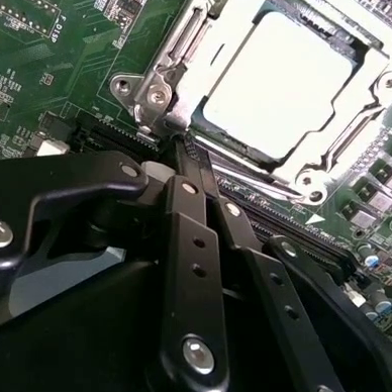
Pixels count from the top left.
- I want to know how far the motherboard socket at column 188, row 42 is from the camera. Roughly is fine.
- The motherboard socket at column 188, row 42 sits about 0.14m away.
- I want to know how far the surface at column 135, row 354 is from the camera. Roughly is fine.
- The surface at column 135, row 354 sits about 0.07m away.
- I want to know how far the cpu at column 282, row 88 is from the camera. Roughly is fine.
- The cpu at column 282, row 88 sits about 0.15m away.
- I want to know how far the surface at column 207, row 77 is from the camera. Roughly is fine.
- The surface at column 207, row 77 sits about 0.14m away.
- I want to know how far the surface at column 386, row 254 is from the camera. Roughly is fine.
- The surface at column 386, row 254 sits about 0.20m away.
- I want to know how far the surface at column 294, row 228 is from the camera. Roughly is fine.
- The surface at column 294, row 228 sits about 0.18m away.
